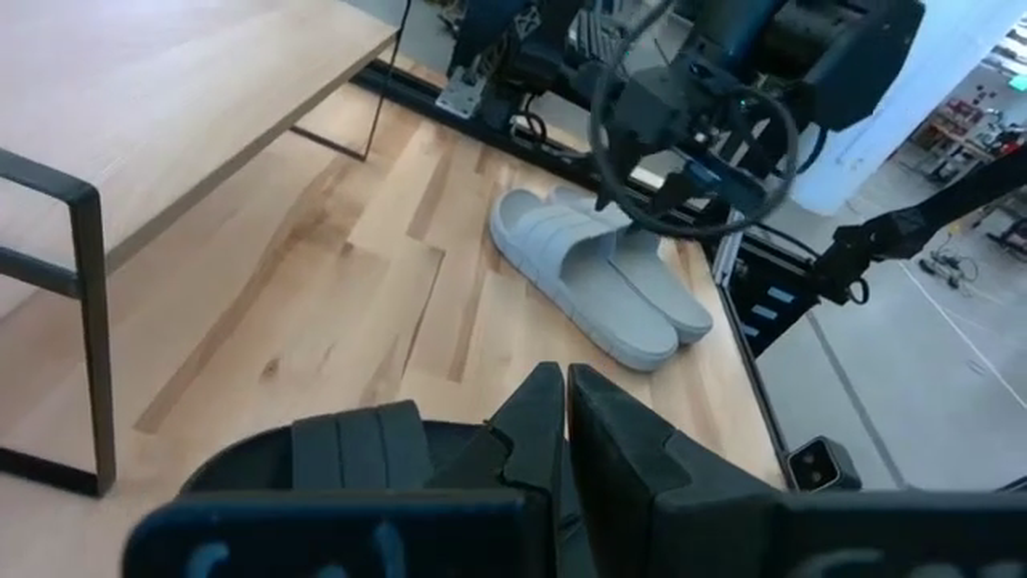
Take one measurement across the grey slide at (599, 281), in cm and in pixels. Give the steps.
Real size ≈ 23.8 cm
Opposite edges: (507, 192), (673, 352)
Size in the image = sqrt((673 - 507)^2 + (352 - 192)^2) = 231 px
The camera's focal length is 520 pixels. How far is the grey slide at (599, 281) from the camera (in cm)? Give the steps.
Depth = focal length * real size / size in the image = 520 * 23.8 / 231 = 53.6 cm
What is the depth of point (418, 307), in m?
0.424
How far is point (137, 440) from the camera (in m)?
0.280
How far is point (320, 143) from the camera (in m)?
0.528
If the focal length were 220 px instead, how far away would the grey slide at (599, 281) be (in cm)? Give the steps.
Depth = focal length * real size / size in the image = 220 * 23.8 / 231 = 22.7 cm
